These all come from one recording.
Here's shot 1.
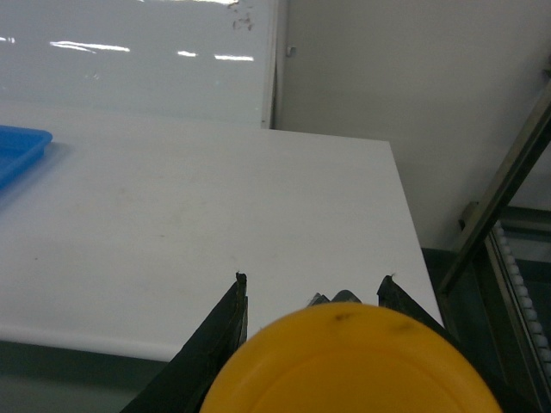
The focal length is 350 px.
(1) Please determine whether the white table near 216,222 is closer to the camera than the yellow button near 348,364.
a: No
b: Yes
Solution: a
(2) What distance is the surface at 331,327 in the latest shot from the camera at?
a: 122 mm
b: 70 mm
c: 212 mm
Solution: b
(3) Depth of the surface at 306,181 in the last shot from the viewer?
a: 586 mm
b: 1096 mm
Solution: a
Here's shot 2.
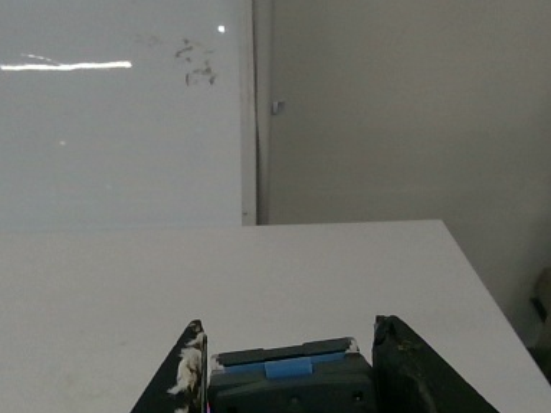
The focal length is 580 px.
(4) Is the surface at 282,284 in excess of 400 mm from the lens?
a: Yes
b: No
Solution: a
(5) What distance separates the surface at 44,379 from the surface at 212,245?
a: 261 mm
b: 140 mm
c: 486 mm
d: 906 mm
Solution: a
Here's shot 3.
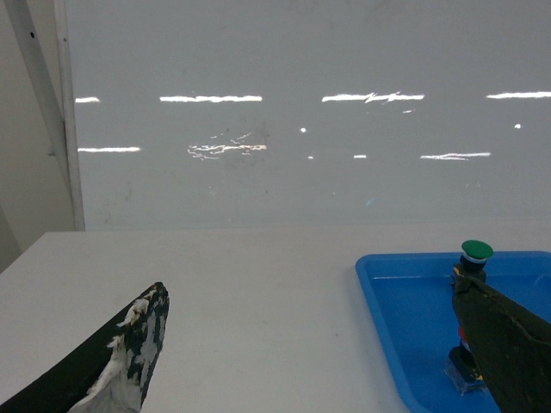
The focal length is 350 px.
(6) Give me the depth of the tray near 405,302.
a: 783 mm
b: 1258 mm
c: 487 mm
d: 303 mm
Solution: c
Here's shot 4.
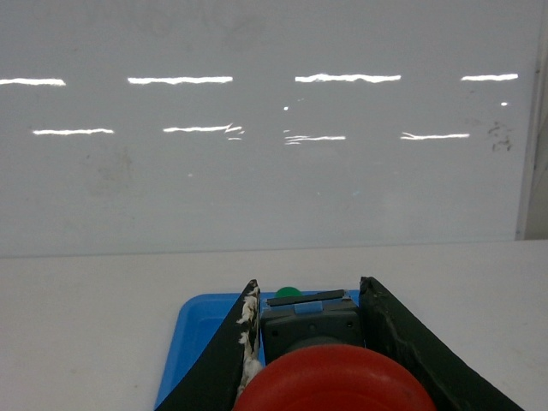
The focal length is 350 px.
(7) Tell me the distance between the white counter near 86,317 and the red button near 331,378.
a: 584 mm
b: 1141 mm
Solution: a
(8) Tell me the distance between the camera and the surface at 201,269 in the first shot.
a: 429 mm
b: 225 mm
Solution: a
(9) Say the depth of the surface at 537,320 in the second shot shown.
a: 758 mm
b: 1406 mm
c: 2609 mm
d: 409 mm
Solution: b
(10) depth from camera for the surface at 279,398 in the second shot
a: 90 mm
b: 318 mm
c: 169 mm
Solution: a
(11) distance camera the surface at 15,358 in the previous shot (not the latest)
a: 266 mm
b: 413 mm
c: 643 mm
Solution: b
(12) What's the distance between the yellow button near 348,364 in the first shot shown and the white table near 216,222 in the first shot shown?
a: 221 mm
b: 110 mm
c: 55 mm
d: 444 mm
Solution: d
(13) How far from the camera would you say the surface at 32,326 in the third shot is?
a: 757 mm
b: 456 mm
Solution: b
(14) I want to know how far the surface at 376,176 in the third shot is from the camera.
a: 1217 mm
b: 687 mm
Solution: b
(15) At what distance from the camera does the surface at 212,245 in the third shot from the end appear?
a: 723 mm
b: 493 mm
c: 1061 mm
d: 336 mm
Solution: a
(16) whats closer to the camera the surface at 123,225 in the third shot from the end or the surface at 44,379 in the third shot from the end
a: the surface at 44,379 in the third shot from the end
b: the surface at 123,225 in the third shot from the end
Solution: a
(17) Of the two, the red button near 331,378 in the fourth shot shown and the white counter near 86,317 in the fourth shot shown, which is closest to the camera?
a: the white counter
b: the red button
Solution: b
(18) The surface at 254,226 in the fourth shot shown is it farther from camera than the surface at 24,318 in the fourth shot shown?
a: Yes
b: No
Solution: a
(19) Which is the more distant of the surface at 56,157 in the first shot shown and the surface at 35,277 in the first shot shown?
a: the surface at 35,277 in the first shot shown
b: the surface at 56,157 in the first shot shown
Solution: b
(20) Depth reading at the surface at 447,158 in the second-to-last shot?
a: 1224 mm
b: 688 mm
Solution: b
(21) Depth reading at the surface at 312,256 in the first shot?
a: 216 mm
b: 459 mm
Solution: b
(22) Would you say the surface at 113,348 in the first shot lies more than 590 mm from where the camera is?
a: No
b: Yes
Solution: a
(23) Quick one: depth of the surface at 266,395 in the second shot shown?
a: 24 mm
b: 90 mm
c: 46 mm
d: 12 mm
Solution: b
